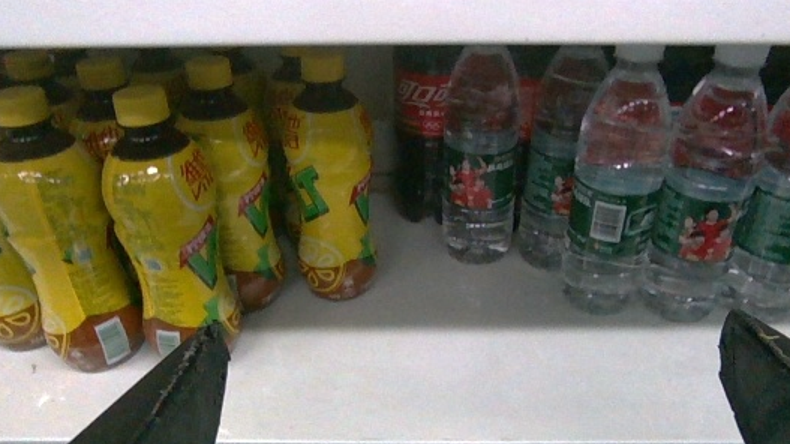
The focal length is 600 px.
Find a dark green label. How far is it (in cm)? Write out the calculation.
Location: (609, 224)
Edges: (571, 213), (650, 228)
Apparent size = √((650 − 571)² + (228 − 213)²) = 80 px
Physical size ≈ 5.9 cm
Distance = focal length × physical size ÷ apparent size = 600 × 5.9 ÷ 80 = 44.2 cm
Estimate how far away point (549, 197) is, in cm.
51.0
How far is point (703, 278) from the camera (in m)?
0.457
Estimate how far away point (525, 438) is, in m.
0.395
